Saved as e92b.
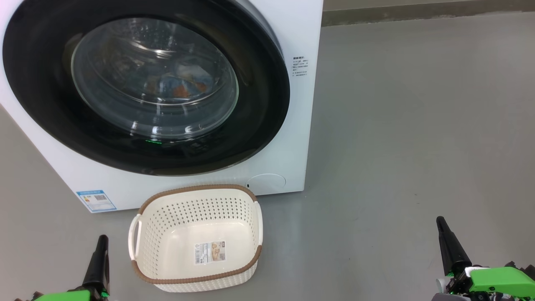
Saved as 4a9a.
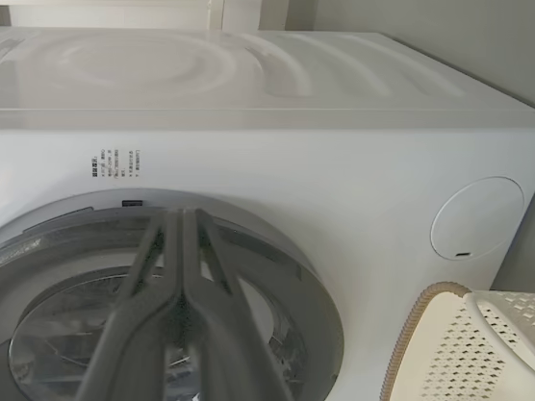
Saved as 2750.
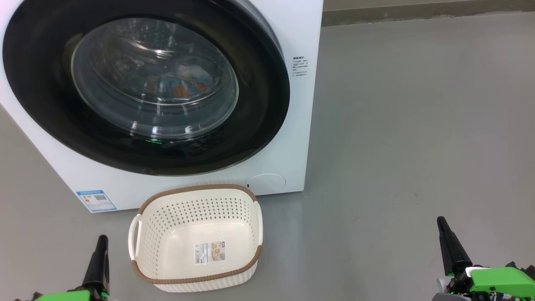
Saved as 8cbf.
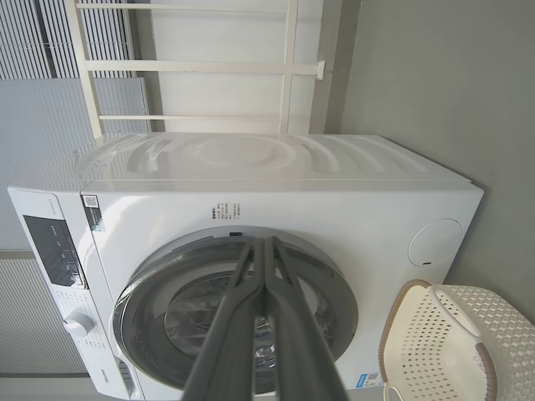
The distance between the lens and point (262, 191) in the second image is 452 mm.
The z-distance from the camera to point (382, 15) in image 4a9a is 871 mm.
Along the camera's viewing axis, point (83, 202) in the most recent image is 396 mm out.
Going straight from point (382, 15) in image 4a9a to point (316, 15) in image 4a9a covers 287 mm.
